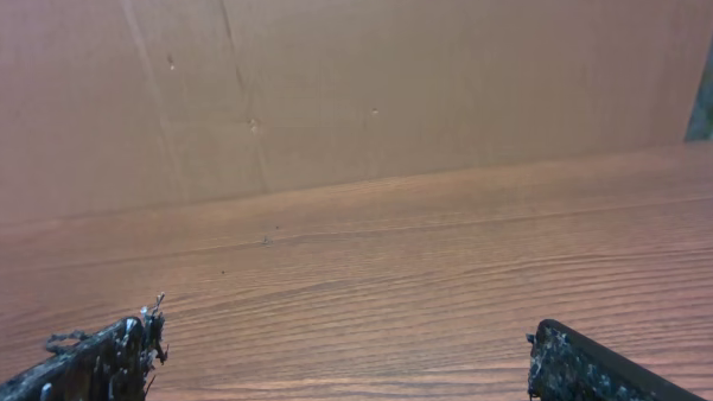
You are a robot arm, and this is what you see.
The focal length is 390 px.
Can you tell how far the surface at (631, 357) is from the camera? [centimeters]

28.3

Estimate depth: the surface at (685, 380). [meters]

0.264

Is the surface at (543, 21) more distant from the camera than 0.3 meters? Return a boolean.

True

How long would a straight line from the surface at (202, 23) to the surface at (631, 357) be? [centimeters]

61.2

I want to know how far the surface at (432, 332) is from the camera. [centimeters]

32.9

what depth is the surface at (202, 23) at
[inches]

21.1

